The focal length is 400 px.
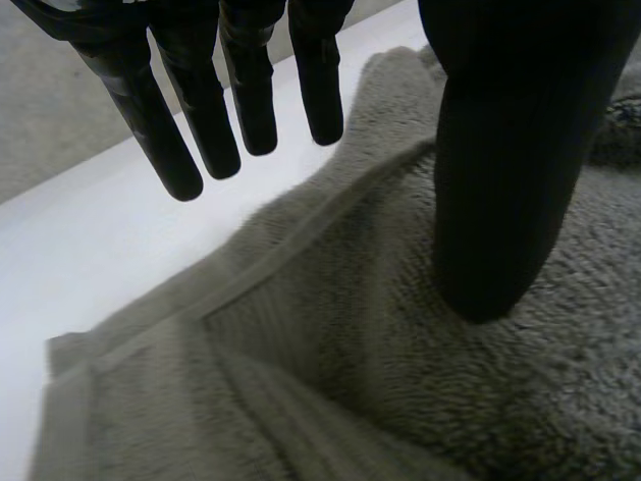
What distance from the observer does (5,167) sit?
20.86 inches

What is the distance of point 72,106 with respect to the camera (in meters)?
0.540

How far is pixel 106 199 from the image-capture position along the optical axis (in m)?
0.461

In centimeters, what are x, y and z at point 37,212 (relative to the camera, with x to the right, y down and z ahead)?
(-34.3, -3.4, 47.9)

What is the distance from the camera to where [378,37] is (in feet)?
1.973

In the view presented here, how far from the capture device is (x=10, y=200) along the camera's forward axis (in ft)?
1.763

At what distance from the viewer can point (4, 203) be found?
529 millimetres

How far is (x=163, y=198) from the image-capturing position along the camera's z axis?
0.430 metres

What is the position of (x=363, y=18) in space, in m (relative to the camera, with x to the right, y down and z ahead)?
(0.073, -0.378, 0.683)

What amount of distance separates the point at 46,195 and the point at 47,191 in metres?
0.012

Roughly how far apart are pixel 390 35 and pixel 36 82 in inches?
19.19

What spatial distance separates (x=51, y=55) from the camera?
1.669 ft

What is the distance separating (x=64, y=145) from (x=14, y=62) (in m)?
0.108

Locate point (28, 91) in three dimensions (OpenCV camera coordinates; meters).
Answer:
(-0.376, -0.192, 0.511)

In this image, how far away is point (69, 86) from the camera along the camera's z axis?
0.529m
